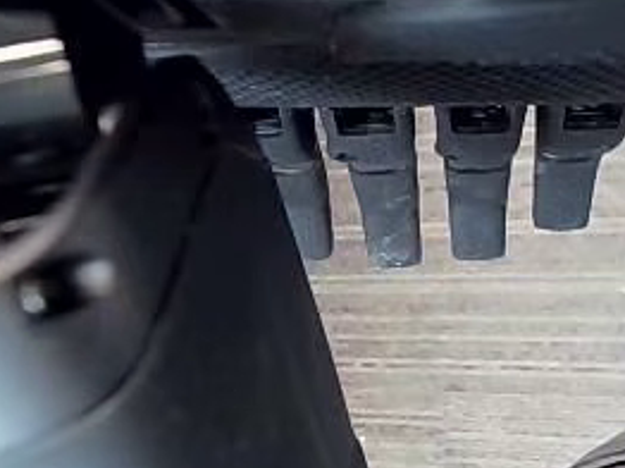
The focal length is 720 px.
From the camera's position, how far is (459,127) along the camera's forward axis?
13.6 centimetres

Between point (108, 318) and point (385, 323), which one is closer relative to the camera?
point (108, 318)

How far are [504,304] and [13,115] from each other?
654 mm

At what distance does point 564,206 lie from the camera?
0.168 m

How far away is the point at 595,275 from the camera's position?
62.1cm

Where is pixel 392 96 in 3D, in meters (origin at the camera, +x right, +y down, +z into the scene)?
(0.010, -0.017, 0.088)

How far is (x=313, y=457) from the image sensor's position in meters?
0.070

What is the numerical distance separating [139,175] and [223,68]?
2.6 centimetres

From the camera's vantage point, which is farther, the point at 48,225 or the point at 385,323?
the point at 385,323

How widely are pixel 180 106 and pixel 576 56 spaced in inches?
1.57

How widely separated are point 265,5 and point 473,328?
2.154 ft

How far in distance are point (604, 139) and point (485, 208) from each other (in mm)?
47

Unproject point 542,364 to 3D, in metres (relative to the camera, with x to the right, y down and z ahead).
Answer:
(0.212, 0.121, 0.657)

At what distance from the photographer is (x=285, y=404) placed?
0.066m

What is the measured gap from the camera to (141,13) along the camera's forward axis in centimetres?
6.3

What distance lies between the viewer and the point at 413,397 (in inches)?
28.91

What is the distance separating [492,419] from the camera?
0.689 metres

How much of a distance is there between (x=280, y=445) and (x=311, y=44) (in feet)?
0.123

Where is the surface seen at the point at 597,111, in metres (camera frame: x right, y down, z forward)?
(0.050, -0.021, 0.120)

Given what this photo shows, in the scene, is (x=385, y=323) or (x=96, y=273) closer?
(x=96, y=273)

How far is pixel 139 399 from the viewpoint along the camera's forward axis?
0.173 ft
